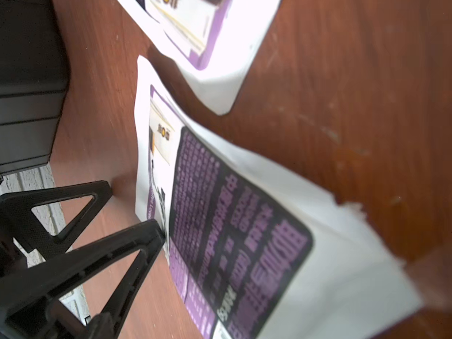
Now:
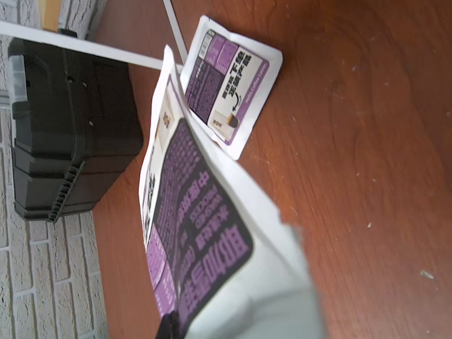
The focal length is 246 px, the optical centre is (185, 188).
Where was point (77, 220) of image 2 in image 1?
[37, 175]
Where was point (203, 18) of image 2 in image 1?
out of view
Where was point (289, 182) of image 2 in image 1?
out of view
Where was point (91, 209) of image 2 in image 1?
[47, 163]
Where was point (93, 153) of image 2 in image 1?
out of view
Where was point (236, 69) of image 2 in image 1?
out of view
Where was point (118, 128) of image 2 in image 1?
[9, 38]
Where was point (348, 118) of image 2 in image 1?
out of view
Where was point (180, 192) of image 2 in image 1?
moved
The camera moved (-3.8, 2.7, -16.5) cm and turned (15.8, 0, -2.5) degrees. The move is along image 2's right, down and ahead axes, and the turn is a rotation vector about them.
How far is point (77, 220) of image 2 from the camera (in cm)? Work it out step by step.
Match in image 1: (37, 175)
Lens distortion: small
With the camera's turn undone = (37, 175) rotated by (-15.8, 0, 2.5) degrees = (33, 237)
Parallax in x = 33 - 77 = -44 px
Pixels from centre = 33 - 185 = -152 px
Depth = (focal length * move right - pixels from centre * move ahead) / parallax = (246 * (-3.8) - (-152) * (-16.5)) / (-44) = (-934.8 - 2508) / (-44) = -3442.8 / (-44) = 78.2 cm
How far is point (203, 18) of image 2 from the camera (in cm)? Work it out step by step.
Match in image 1: out of view, so can't triangulate
Depth ≈ 27.2 cm
